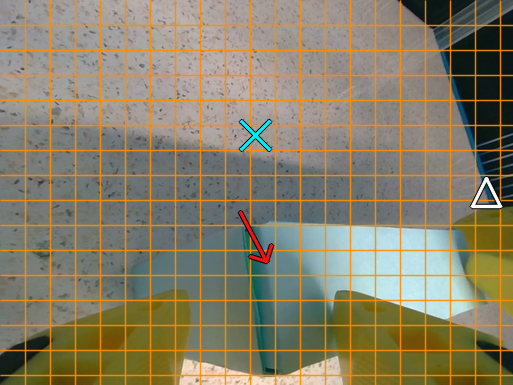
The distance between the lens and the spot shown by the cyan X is 243mm.
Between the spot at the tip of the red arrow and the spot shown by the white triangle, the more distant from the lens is the spot shown by the white triangle.
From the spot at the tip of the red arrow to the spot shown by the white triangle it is 652mm.
